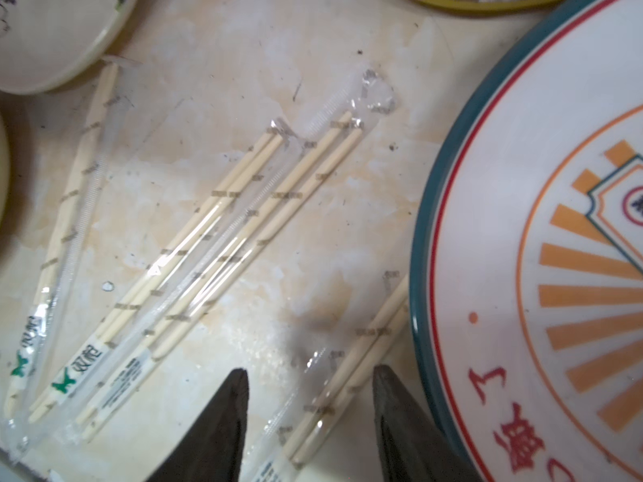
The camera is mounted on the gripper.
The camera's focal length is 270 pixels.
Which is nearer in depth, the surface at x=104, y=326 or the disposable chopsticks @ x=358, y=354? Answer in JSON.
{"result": "disposable chopsticks @ x=358, y=354"}
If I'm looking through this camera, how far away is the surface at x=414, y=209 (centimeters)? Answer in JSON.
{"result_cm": 12}
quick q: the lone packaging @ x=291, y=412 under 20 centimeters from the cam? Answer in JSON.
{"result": true}
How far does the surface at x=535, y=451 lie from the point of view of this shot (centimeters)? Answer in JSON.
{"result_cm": 9}
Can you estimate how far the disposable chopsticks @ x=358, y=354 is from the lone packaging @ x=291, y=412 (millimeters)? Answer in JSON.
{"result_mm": 39}
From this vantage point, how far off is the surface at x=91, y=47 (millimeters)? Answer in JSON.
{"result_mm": 134}
